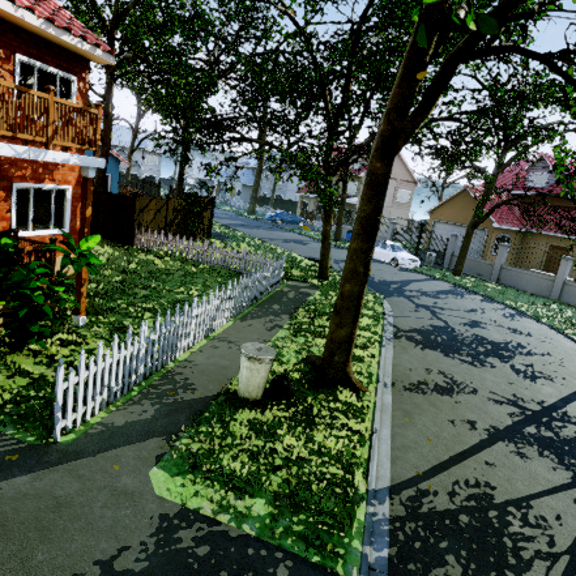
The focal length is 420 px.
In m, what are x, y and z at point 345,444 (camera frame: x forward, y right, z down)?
(7.03, 0.93, 2.56)

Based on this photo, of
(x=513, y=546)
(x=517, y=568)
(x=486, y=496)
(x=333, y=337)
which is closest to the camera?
(x=517, y=568)

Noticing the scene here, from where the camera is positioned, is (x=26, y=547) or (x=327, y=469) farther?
(x=327, y=469)

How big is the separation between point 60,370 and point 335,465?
165 inches

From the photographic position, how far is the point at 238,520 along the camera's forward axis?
5055 mm

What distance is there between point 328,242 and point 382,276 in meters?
5.57

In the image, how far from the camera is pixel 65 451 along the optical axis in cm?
555

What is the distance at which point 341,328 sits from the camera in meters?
8.55

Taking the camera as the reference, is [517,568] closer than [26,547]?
No

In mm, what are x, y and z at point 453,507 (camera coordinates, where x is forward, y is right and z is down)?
(6103, 2301, 3056)

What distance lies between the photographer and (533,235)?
33392mm

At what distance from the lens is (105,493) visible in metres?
5.00

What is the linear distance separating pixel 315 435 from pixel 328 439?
230 millimetres

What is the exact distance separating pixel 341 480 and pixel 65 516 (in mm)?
3569

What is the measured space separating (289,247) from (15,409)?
2362cm

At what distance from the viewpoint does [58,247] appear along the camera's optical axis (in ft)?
24.2

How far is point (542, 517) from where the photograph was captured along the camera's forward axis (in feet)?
20.5

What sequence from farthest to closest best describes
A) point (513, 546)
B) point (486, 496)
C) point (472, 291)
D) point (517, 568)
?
point (472, 291) → point (486, 496) → point (513, 546) → point (517, 568)

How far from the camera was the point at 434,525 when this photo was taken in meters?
5.70

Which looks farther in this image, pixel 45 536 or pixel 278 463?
pixel 278 463

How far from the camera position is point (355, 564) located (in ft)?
16.0

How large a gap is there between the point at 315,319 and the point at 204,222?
46.4ft

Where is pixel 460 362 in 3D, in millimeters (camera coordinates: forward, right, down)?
(11940, 4744, 2041)
